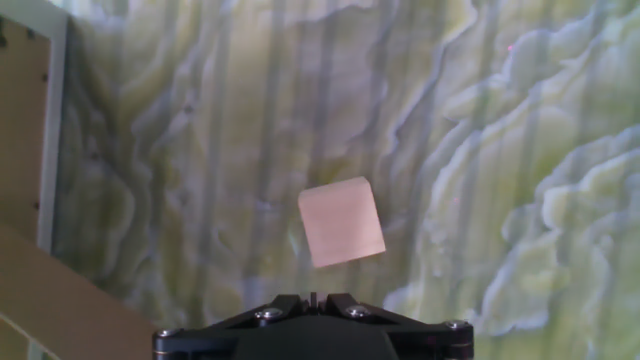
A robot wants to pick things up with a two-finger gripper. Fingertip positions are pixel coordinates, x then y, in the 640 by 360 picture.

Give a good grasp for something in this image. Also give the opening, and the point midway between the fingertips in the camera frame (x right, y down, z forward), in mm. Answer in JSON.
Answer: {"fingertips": [[294, 230], [388, 206]], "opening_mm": 71, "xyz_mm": [13, 31, 331]}

